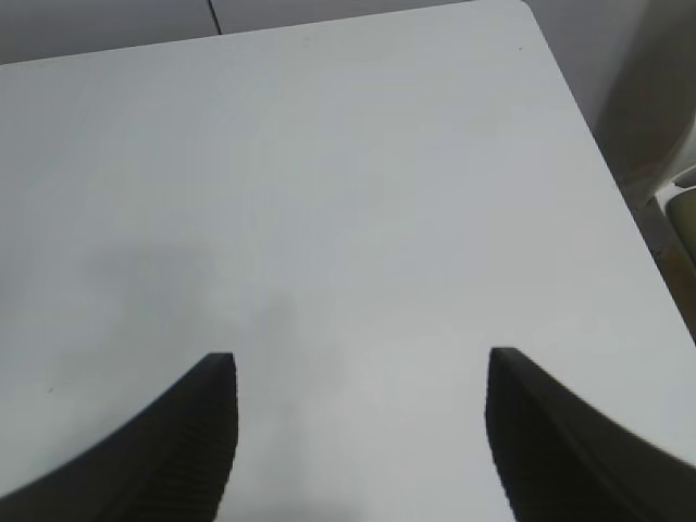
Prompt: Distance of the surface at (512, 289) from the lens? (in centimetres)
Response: approx. 42.7 centimetres

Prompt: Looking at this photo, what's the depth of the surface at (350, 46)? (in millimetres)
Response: approx. 620 millimetres

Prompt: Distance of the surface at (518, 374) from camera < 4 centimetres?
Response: no

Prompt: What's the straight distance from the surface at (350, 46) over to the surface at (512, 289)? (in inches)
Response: approx. 13.7 inches

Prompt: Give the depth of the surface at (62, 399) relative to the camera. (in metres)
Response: approx. 0.390 metres

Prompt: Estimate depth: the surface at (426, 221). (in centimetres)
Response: approx. 47.0 centimetres

